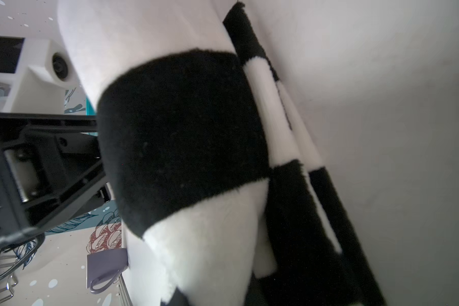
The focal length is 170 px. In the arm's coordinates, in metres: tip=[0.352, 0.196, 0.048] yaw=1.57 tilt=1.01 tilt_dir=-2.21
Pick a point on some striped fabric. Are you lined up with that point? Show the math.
Striped fabric: pixel (175, 90)
Spot straight below the gripper: (260, 233)
Gap right in the image ≈ 0.016 m (as if seen from straight overhead; perspective puts the point's pixel left of the landing spot)
Gap up in the image ≈ 0.071 m
Image right, in the arm's axes = (cos(yaw), sin(yaw)) = (cos(1.57), sin(1.57)) = (0.001, 1.000)
Image up, in the arm's axes = (-sin(yaw), cos(yaw)) = (-1.000, 0.001)
Move = gap right · image right + gap up · image up = 0.016 · (0.001, 1.000) + 0.071 · (-1.000, 0.001) = (-0.071, 0.016) m
New position = tip + move = (0.352, 0.196) + (-0.071, 0.016) = (0.281, 0.212) m
Distance to move = √((-0.071)² + 0.016²) = 0.073 m
Lined up (within 0.02 m)? 0.073 ≥ 0.02, so no
